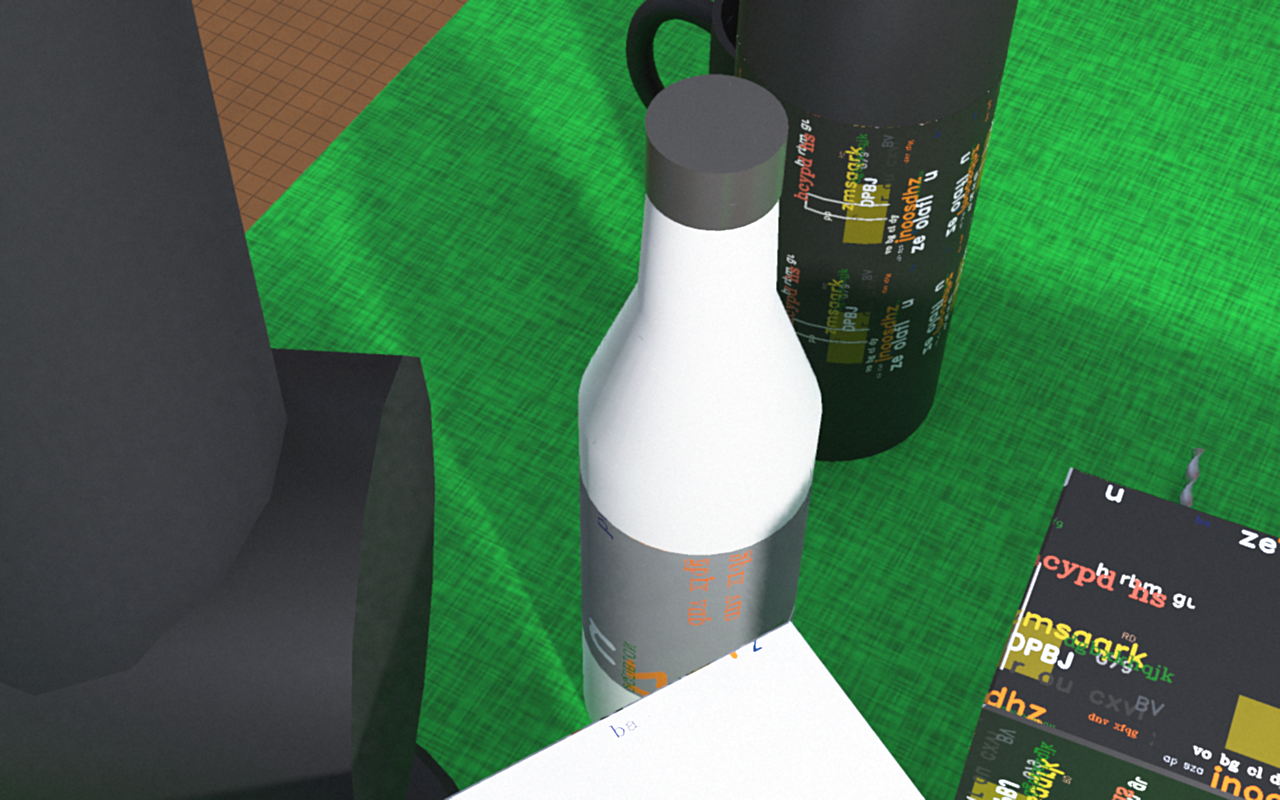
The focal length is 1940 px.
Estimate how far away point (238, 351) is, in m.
0.309
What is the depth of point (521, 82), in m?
0.753
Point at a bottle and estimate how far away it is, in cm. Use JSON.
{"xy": [696, 409], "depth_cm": 44.6}
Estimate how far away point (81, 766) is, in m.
0.342
